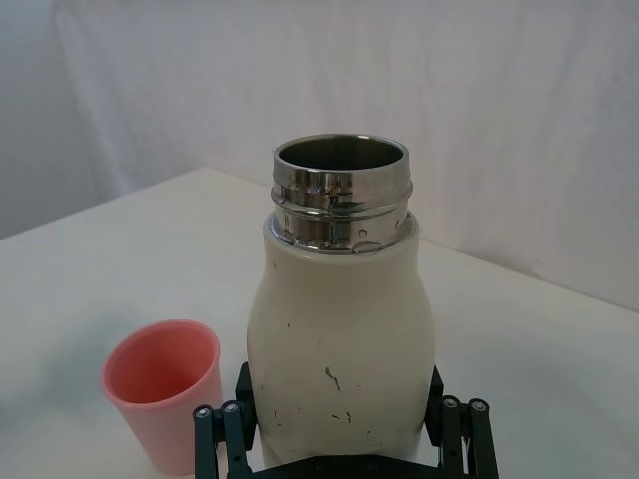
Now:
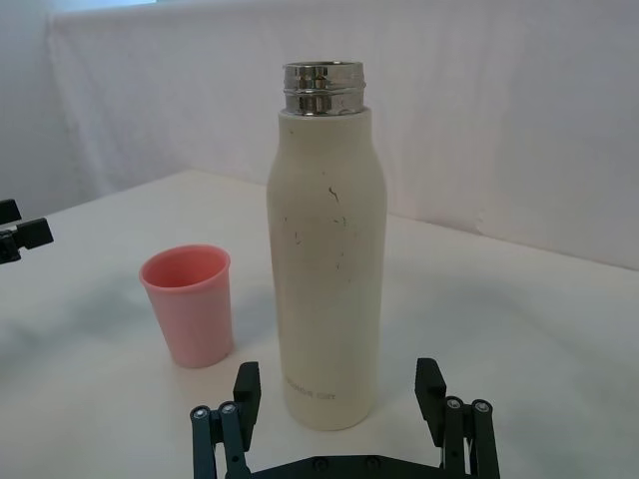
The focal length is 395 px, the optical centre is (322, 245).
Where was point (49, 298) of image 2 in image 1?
[23, 345]
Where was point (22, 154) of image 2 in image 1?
[32, 143]
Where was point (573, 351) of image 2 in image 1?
out of view
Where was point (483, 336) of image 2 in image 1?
[545, 449]
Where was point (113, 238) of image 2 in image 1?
[108, 258]
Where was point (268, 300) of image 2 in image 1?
hidden
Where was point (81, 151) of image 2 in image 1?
[94, 139]
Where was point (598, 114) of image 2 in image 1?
out of view
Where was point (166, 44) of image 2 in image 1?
[176, 28]
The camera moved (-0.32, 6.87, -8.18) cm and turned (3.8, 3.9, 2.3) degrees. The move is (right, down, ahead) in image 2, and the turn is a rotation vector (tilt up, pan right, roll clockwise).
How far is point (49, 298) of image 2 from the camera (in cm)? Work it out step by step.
In image 1: (23, 345)
Lens distortion: small
Without the rotation = (23, 345) rotated by (-3.8, -3.9, -2.3) degrees = (-23, 394)
Disparity in y = 394 - 298 = 96 px
Pixels from centre = 394 - 245 = 149 px
Depth = (focal length * move down - pixels from centre * move ahead) / disparity = (395 * 6.87 - 149 * (-8.18)) / 96 = (2713.65 - (-1218.82)) / 96 = 3932.47 / 96 = 41.0 cm
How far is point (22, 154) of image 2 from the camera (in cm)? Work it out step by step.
In image 1: (32, 143)
Lens distortion: small
Without the rotation = (32, 143) rotated by (-3.8, -3.9, -2.3) degrees = (-11, 178)
Disparity in x = -11 - 22 = -33 px
Pixels from centre = -11 - 322 = -333 px
Depth = (focal length * move right - pixels from centre * move ahead) / disparity = (395 * (-0.32) - (-333) * (-8.18)) / (-33) = (-126.4 - 2723.94) / (-33) = -2850.34 / (-33) = 86.4 cm
